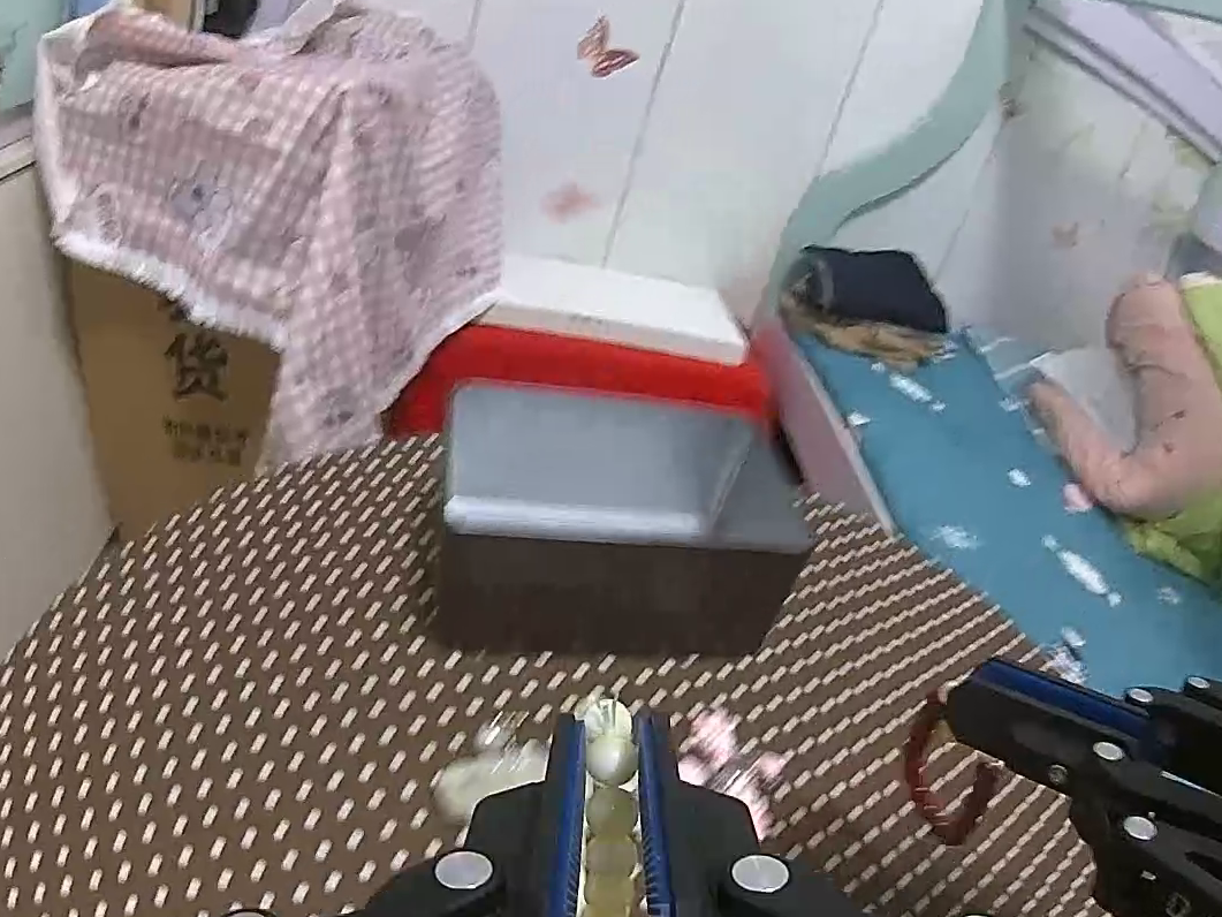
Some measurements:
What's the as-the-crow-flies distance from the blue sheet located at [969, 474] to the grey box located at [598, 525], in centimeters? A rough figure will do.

Looks like 109 cm.

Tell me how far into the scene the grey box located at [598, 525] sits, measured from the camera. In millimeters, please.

Depth: 250 mm.

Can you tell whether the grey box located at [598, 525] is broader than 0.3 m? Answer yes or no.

No.

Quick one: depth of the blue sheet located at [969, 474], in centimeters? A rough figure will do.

It's roughly 113 cm from the lens.

